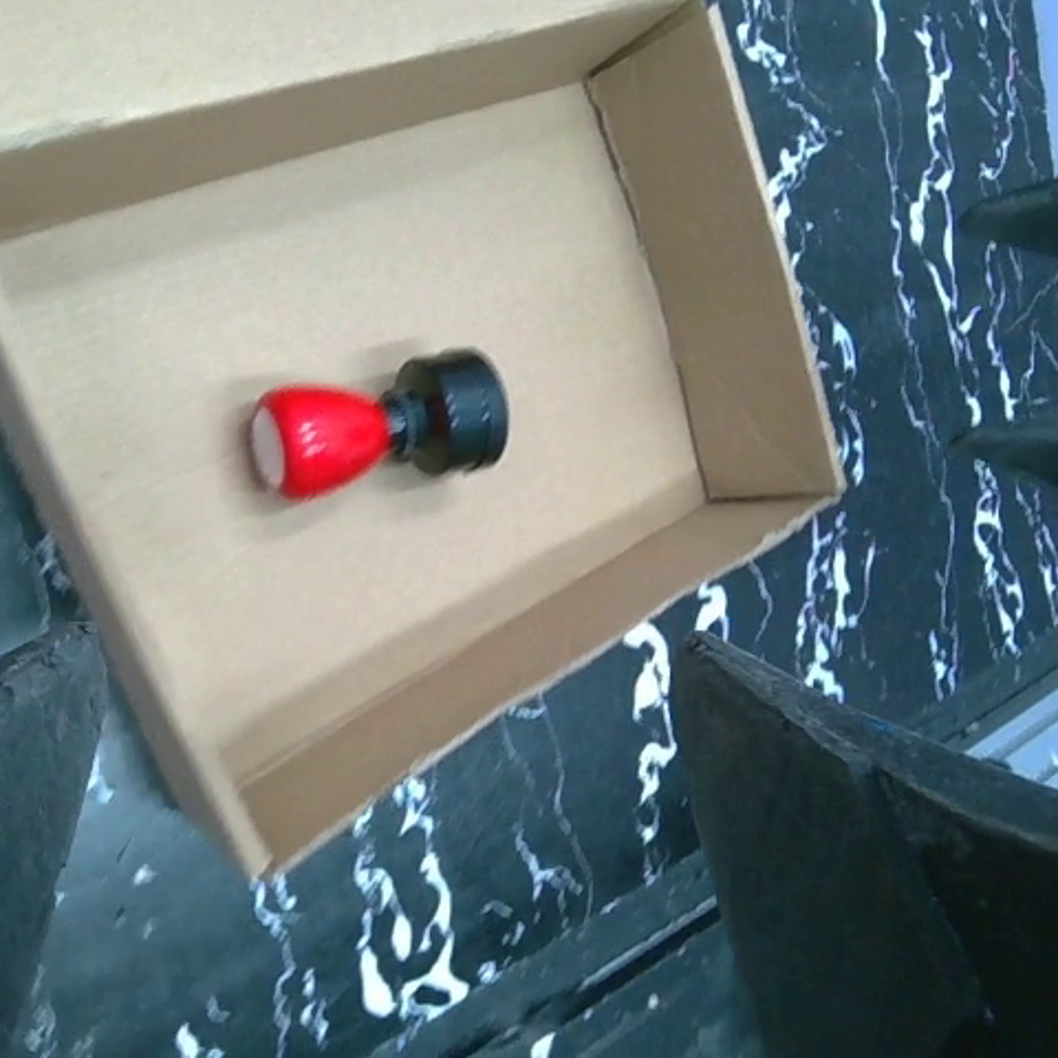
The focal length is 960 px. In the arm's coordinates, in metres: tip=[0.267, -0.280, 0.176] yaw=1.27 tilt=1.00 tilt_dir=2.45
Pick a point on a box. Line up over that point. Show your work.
Box: at (289, 188)
Going straight down, the gripper lands at: (124, 603)
Error right in the picture ≈ 0.052 m
Error up in the picture ≈ 0.134 m
Picture right, in the arm's axes = (cos(yaw), sin(yaw)) = (cos(1.27), sin(1.27)) = (0.296, 0.955)
Picture up, in the arm's axes = (-sin(yaw), cos(yaw)) = (-0.955, 0.296)
Move = error right × picture right + error up × picture up = 0.052 × (0.296, 0.955) + 0.134 × (-0.955, 0.296) = (-0.113, 0.089) m
Target = tip + move = (0.267, -0.280) + (-0.113, 0.089) = (0.154, -0.191) m
Distance to move = √((-0.113)² + 0.089²) = 0.144 m
Already lined up (within 0.02 m)? 0.144 ≥ 0.02, so no
